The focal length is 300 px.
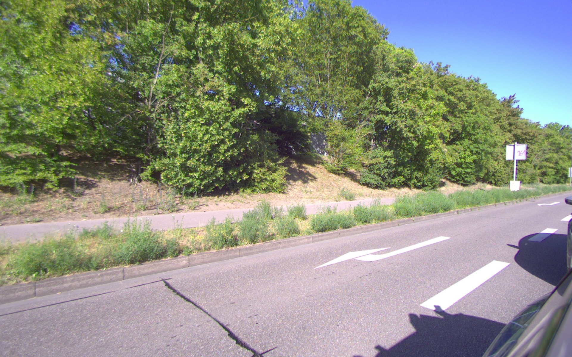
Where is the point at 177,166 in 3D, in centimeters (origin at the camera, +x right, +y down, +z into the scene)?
(-362, -29, 1018)

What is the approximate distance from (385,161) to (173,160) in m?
12.8

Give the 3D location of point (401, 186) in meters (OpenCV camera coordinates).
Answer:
(8.29, 0.74, 20.58)

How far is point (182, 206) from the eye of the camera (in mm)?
9492

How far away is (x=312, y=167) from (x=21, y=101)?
13647mm

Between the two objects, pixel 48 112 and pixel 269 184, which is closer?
pixel 48 112

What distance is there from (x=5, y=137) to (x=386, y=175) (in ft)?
56.3

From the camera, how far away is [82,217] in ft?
24.9

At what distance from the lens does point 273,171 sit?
13.4 meters

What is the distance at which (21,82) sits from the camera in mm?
8434

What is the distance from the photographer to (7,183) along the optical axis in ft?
25.0

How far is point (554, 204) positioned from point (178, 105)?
21268mm

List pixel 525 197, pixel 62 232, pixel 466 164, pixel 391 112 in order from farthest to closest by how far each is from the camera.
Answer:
1. pixel 466 164
2. pixel 525 197
3. pixel 391 112
4. pixel 62 232

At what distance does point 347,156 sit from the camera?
59.5 feet

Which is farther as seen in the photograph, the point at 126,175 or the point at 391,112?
the point at 391,112

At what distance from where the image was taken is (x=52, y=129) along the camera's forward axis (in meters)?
8.27

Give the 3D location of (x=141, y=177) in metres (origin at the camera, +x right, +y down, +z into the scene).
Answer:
(-4.85, 0.07, 10.21)

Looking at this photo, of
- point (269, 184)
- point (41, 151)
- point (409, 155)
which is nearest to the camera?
point (41, 151)

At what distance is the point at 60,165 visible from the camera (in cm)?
856

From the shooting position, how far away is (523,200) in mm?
19937

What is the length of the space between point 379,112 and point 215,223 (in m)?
13.4

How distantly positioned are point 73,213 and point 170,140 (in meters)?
3.63
